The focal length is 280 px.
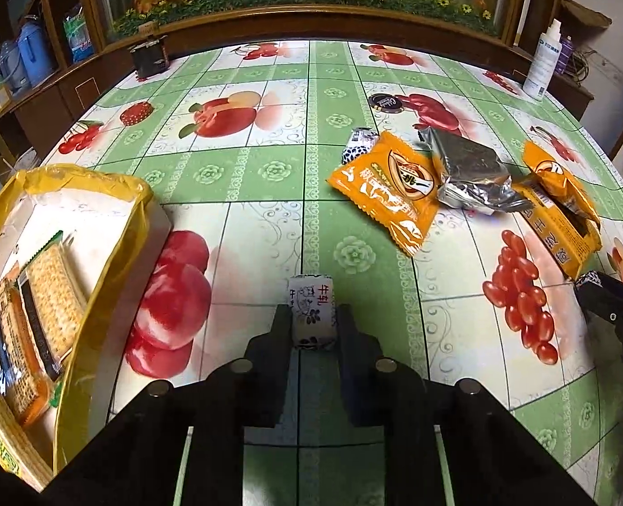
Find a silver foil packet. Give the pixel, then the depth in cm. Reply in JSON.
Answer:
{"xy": [470, 170], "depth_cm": 15.2}

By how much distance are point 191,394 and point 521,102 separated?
0.516 m

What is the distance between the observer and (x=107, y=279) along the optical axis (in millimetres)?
99

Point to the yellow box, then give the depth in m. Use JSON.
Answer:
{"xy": [100, 234], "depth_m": 0.150}

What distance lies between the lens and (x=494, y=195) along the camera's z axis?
14.9 centimetres

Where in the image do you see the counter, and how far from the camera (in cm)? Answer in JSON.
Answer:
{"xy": [280, 180], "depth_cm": 18.0}

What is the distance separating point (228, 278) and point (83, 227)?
0.415 feet

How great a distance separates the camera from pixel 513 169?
200mm

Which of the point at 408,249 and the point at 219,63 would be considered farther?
the point at 219,63

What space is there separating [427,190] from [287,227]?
93 millimetres

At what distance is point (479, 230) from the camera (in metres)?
0.159

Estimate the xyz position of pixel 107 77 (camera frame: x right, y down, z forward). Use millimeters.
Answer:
(-919, -770, 800)

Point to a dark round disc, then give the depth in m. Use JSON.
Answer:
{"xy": [385, 102], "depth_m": 0.240}

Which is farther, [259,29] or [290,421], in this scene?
[259,29]

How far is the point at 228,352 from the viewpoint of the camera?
0.121 m

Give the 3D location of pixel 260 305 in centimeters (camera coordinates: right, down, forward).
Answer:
(-2.5, 2.6, 13.4)

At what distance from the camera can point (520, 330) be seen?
0.122m

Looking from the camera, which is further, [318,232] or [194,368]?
[318,232]

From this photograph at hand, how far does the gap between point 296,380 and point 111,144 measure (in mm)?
281

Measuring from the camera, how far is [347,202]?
0.170 m

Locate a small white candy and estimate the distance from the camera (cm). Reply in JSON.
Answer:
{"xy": [311, 312], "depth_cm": 11.7}

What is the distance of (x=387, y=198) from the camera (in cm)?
15.1
